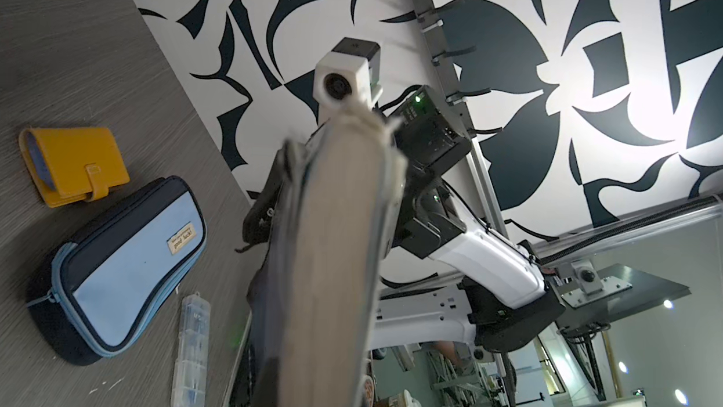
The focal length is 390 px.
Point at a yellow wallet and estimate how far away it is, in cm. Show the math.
Position in the image: (72, 157)
Edge pixels: (31, 175), (115, 143)
Apparent size = √((115 − 31)² + (175 − 143)²) = 90 px
Real size ≈ 9.7 cm
Depth = focal length × real size / apparent size = 390 × 9.7 / 90 = 42.0 cm
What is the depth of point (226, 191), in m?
0.73
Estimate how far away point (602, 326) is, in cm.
71.6
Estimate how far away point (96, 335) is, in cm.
33.6
